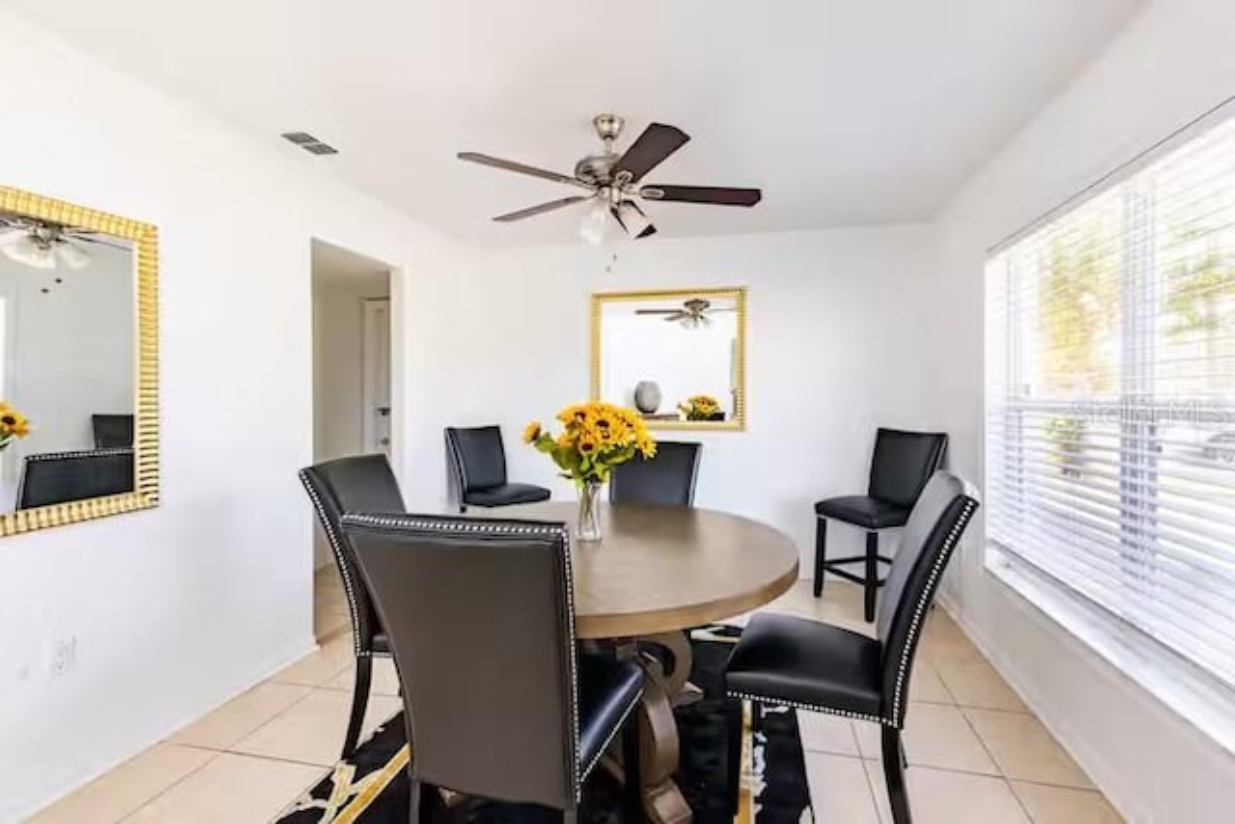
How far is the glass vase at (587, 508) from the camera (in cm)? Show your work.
Edges: (588, 481), (588, 541)
Actual size ≈ 20.5 cm
Size in the image = 541 − 481 = 60 px
Focal length ≈ 650 px
Depth = focal length × actual size ÷ size in the image = 650 × 20.5 ÷ 60 = 222.1 cm
